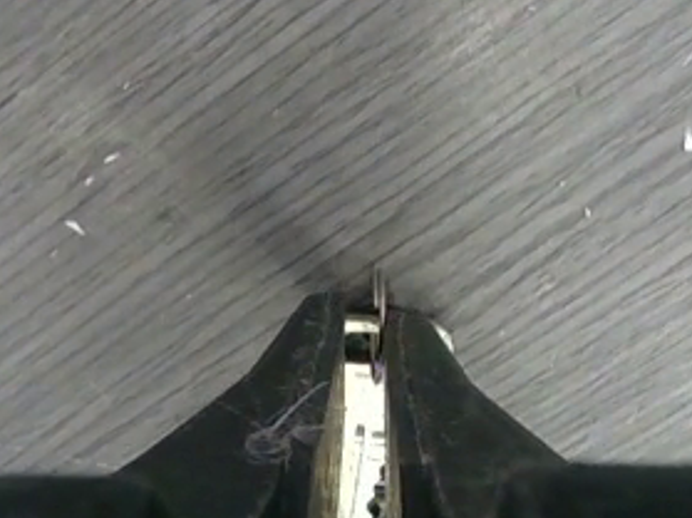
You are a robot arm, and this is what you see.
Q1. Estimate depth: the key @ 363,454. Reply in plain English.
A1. From the lens, the key @ 363,454 is about 0.167 meters away.

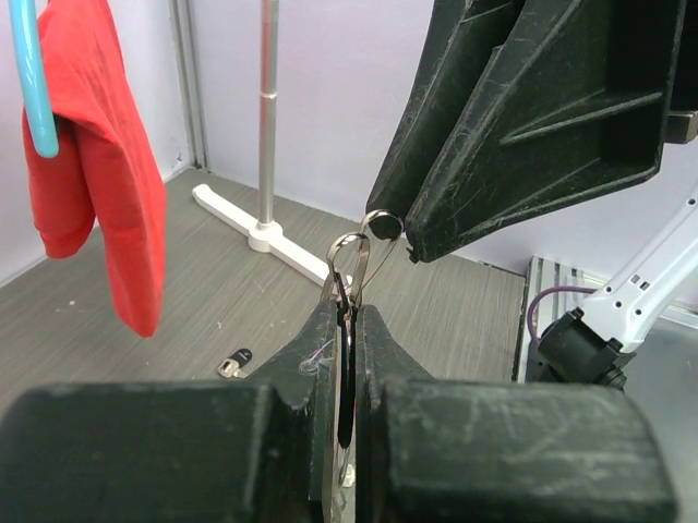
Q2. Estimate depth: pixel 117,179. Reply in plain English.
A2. From the lens, pixel 117,179 is about 0.294 meters away.

